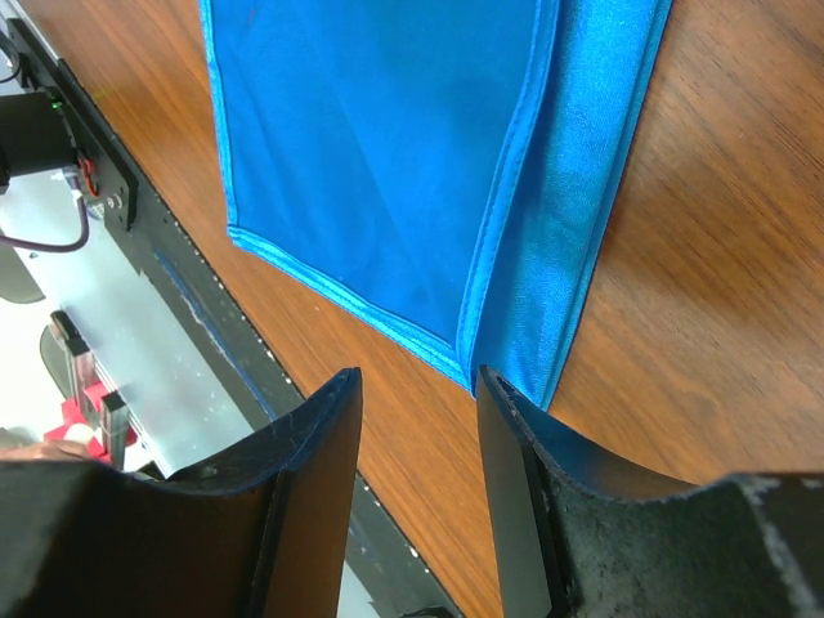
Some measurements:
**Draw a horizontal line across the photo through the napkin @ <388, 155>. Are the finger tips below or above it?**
below

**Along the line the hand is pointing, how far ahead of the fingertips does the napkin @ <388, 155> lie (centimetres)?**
12 centimetres

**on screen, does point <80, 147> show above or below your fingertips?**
above

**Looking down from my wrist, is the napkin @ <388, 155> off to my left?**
yes

